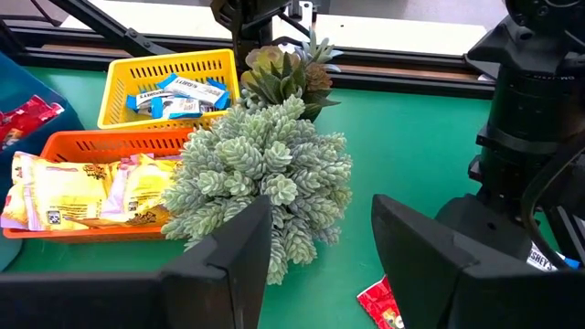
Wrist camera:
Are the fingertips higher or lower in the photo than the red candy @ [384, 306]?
higher

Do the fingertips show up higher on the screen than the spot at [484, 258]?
yes

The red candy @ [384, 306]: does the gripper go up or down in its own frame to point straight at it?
down

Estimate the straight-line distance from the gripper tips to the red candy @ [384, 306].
approx 21.1 cm

